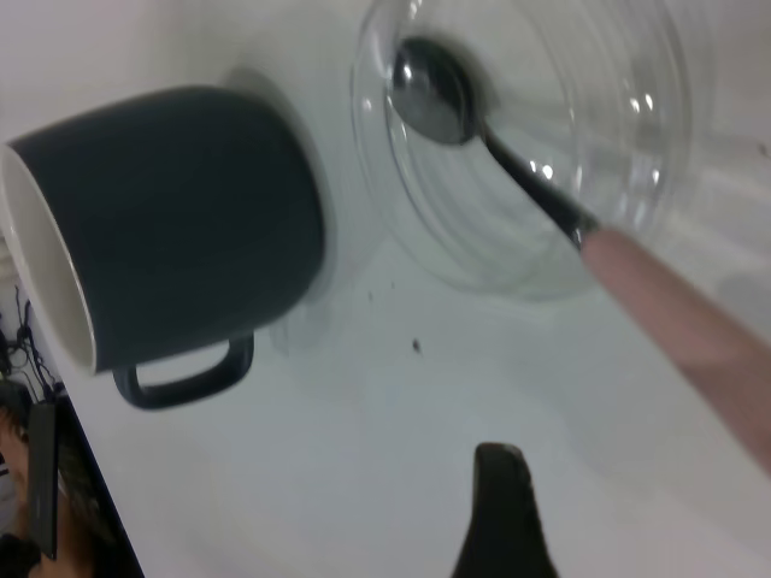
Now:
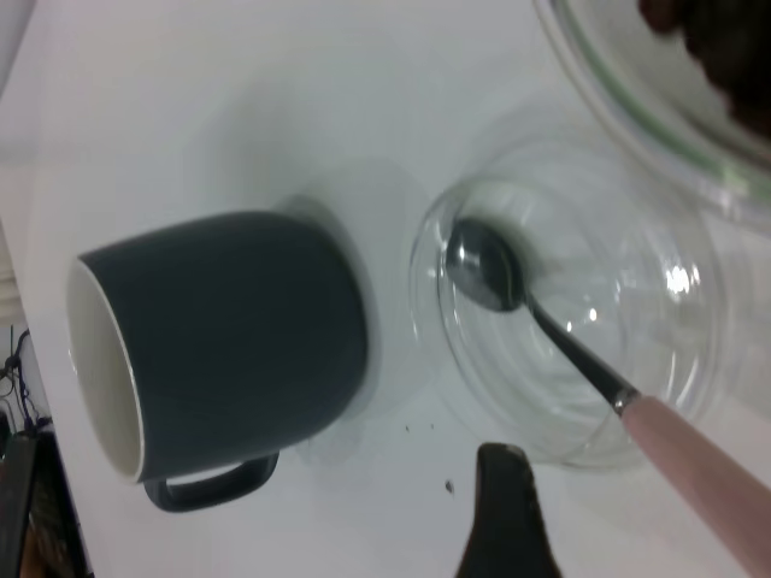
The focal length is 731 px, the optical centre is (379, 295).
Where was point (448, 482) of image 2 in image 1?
[415, 340]
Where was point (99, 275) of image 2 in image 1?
[24, 157]
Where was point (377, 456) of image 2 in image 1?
[348, 333]
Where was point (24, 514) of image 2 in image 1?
[53, 478]
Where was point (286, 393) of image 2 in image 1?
[237, 266]
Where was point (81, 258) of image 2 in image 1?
[11, 145]
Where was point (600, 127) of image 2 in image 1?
out of view
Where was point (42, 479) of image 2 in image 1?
[66, 442]
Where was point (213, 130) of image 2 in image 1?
[149, 24]
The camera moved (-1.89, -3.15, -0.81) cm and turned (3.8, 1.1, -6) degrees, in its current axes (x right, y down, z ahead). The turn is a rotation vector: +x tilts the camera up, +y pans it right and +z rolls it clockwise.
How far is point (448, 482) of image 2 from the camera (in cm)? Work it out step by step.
Match in image 1: (415, 340)
Lens distortion: small
Corrected for the turn = (415, 340) rotated by (-3.8, -1.1, 6) degrees = (394, 392)
Shift in y = 392 - 482 = -90 px
Pixels from centre = 392 - 295 = 97 px
Depth = (focal length * move down - pixels from centre * move ahead) / shift = (731 * (-3.15) - 97 * (-0.81)) / (-90) = (-2302.65 - (-78.57)) / (-90) = -2224.08 / (-90) = 24.7 cm
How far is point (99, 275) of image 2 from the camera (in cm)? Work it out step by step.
Match in image 1: (24, 157)
Lens distortion: small
Corrected for the turn = (24, 157) rotated by (-3.8, -1.1, 6) degrees = (25, 169)
Shift in y = 169 - 275 = -106 px
Pixels from centre = 169 - 295 = -126 px
Depth = (focal length * move down - pixels from centre * move ahead) / shift = (731 * (-3.15) - (-126) * (-0.81)) / (-106) = (-2302.65 - 102.06) / (-106) = -2404.71 / (-106) = 22.7 cm
